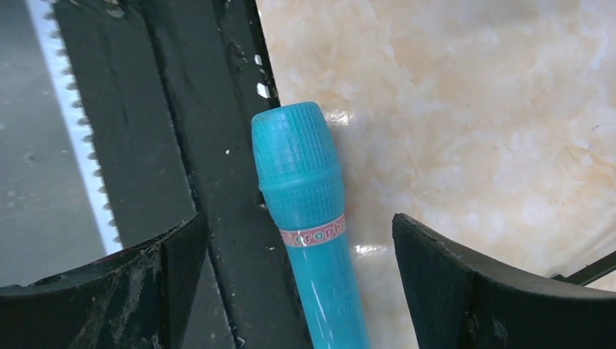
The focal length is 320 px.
Centering the tool tip on the light blue microphone calls for a sideways translation of 0.2 centimeters left.
The remaining forward travel before the fingers are even with the light blue microphone is 2.3 centimeters.
